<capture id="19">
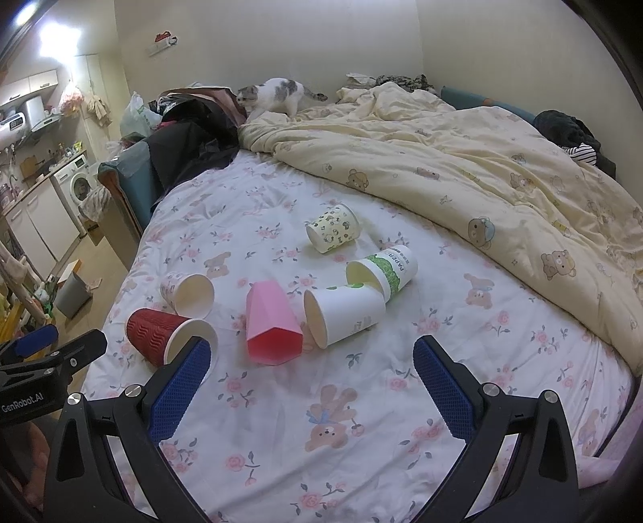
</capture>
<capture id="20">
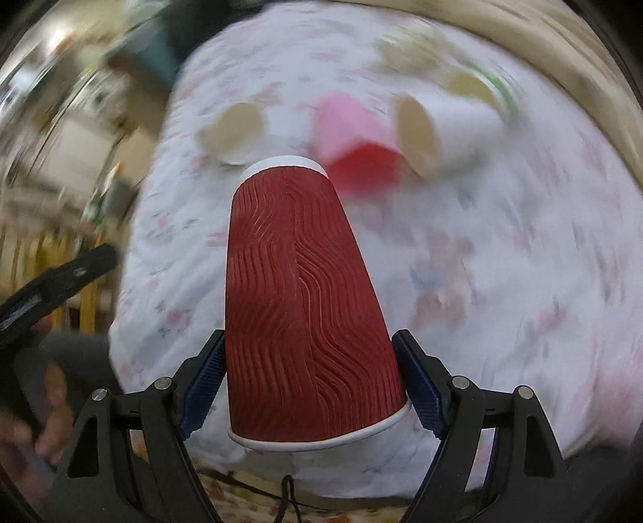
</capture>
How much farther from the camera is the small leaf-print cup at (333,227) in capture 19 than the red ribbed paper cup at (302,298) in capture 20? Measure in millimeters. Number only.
313

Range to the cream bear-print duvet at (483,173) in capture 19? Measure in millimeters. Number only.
453

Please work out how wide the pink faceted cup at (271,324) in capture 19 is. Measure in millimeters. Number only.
59

